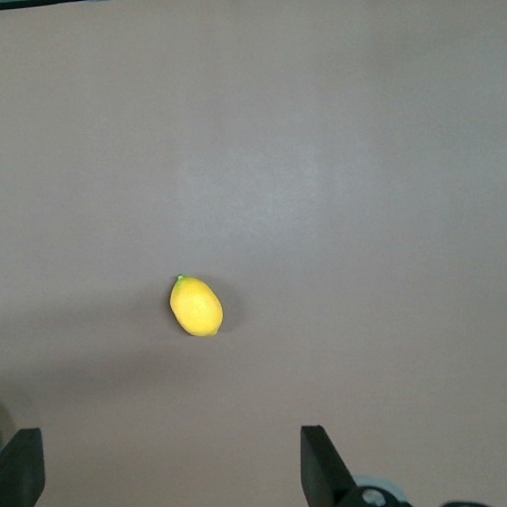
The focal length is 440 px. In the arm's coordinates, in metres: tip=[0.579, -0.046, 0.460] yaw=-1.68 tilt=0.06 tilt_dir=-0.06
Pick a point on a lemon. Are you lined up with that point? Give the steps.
Lemon: pixel (196, 307)
Going straight down, the gripper lands at: (191, 300)
Gap right in the image ≈ 0.006 m
Gap up in the image ≈ -0.009 m
Image right, in the arm's axes = (cos(yaw), sin(yaw)) = (cos(-1.68), sin(-1.68)) = (-0.109, -0.994)
Image up, in the arm's axes = (-sin(yaw), cos(yaw)) = (0.994, -0.109)
Move = gap right * image right + gap up * image up = 0.006 * (-0.109, -0.994) + (-0.009) * (0.994, -0.109) = (-0.010, -0.005) m
Goal = tip + move = (0.579, -0.046) + (-0.010, -0.005) = (0.569, -0.051) m
Distance to move = sqrt((-0.010)^2 + (-0.005)^2) = 0.011 m
Lined up (within 0.02 m)? 0.011 < 0.02, so yes
